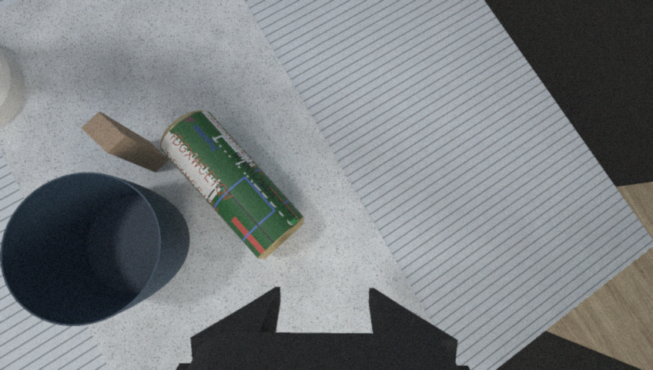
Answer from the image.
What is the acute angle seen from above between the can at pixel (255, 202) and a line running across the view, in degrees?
48
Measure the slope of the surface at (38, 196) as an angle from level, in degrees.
90
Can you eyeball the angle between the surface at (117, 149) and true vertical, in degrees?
1
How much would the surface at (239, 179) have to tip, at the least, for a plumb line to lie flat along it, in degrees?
76
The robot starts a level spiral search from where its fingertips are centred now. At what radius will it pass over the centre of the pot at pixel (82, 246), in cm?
16.0
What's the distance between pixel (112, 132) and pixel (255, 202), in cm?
11.2
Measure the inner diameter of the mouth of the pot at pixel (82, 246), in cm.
9.9
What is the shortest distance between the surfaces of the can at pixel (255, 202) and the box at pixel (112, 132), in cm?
0.5
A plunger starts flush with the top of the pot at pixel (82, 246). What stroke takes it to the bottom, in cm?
8.1
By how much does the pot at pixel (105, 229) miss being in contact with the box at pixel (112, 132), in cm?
1.5
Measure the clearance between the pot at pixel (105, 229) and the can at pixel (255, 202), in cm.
2.4
